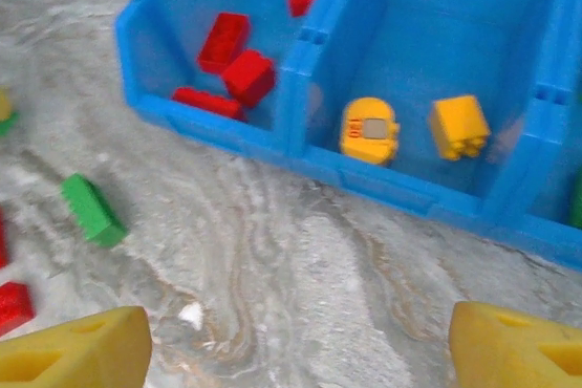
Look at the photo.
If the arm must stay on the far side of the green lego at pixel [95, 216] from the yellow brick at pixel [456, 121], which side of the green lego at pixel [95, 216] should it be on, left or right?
left
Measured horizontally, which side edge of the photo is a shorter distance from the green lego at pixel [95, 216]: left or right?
left
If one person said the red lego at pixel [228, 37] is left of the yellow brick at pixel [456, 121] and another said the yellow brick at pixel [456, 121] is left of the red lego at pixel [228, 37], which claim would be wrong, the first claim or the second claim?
the second claim
